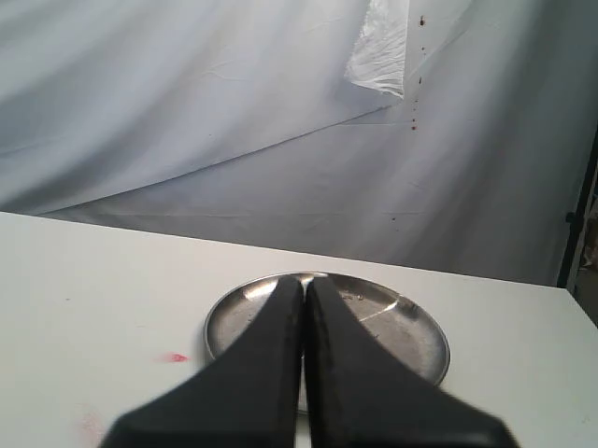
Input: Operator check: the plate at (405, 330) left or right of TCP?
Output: Right.
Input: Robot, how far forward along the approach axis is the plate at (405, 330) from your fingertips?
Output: 34.6 centimeters.
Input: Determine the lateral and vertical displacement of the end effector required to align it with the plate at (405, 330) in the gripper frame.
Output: Right by 12.7 centimeters and down by 24.8 centimeters.
